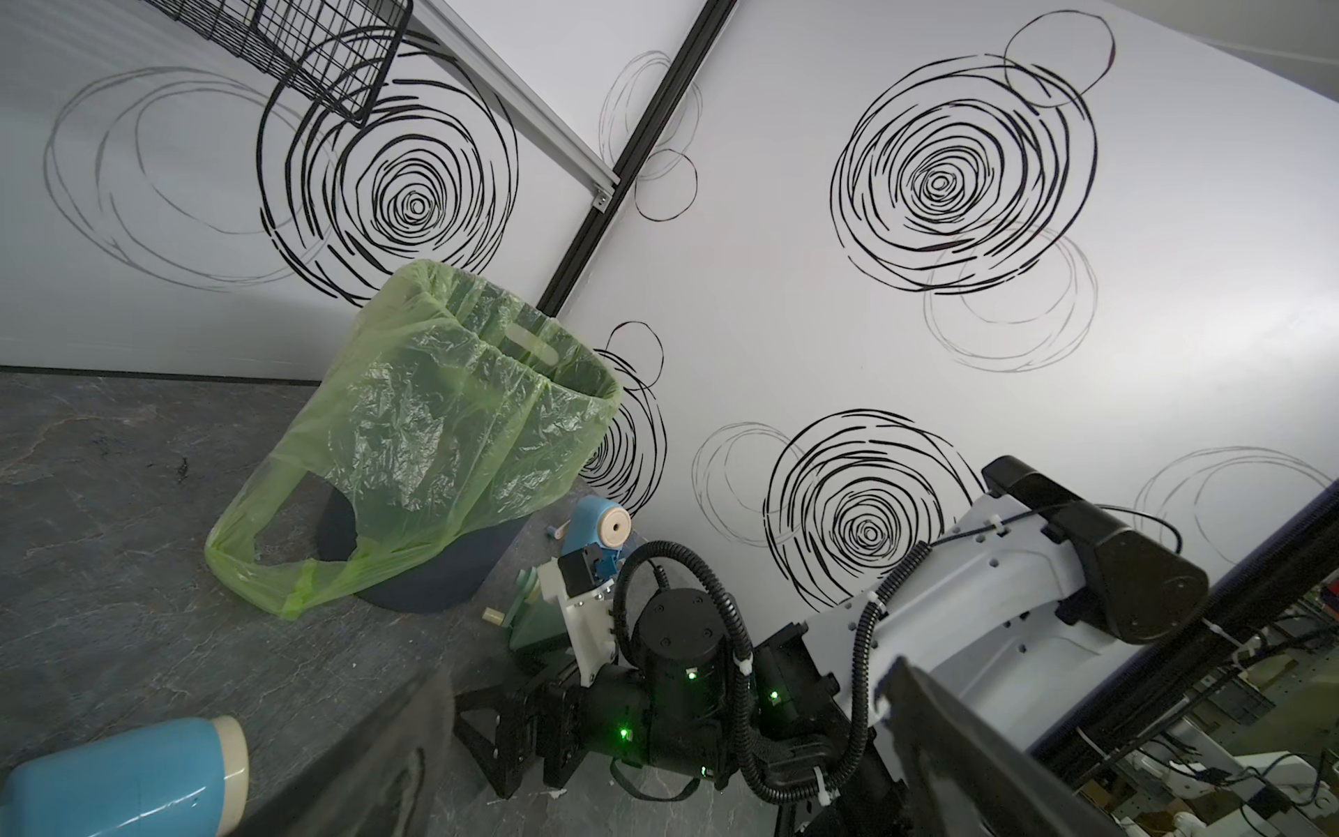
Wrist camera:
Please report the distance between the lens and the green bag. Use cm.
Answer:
31.6 cm
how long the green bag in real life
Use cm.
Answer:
30.0 cm
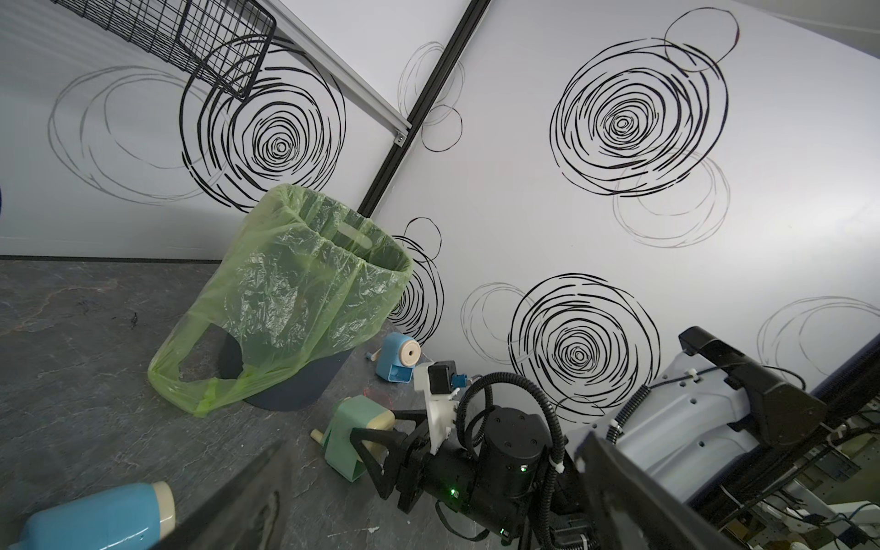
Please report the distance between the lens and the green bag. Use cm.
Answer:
32.2 cm
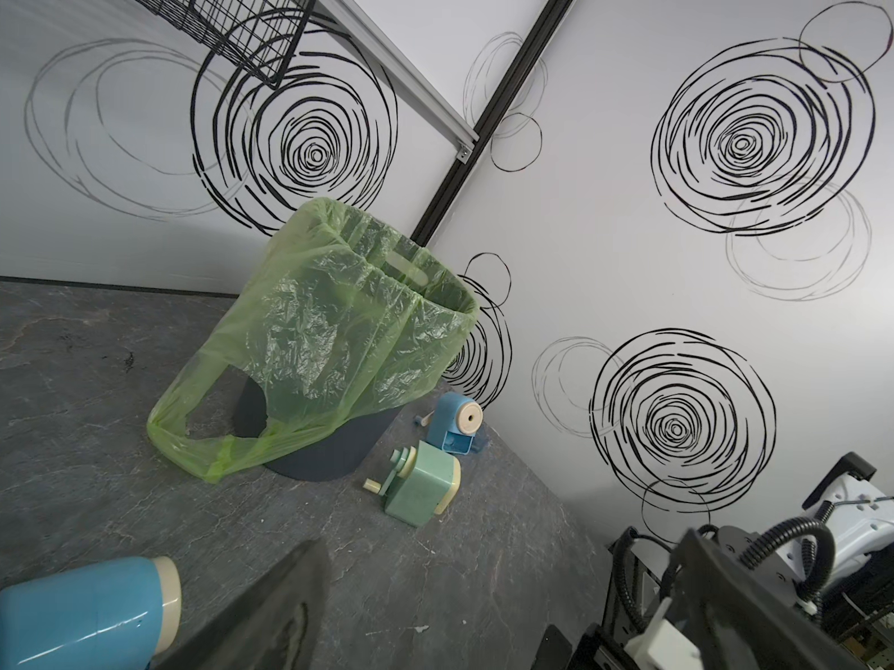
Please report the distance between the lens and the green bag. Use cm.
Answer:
31.5 cm
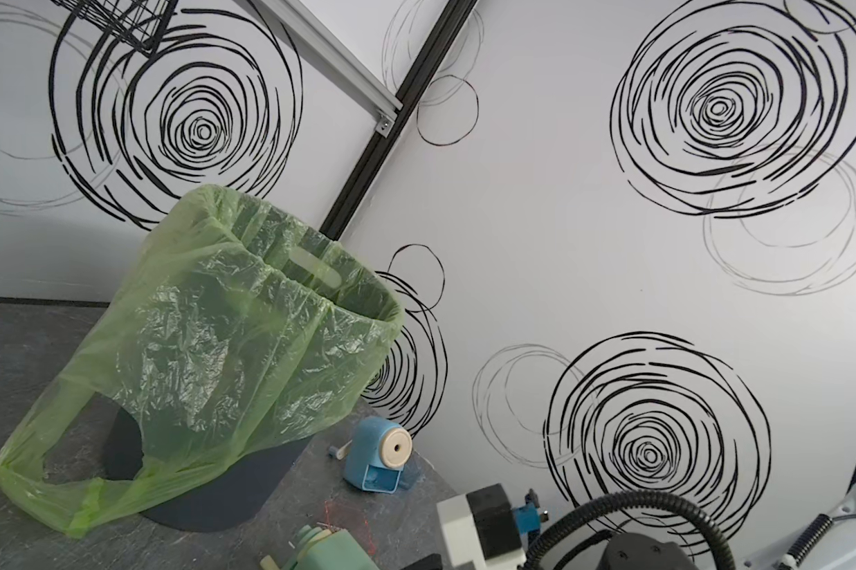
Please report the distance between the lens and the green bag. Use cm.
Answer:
32.0 cm
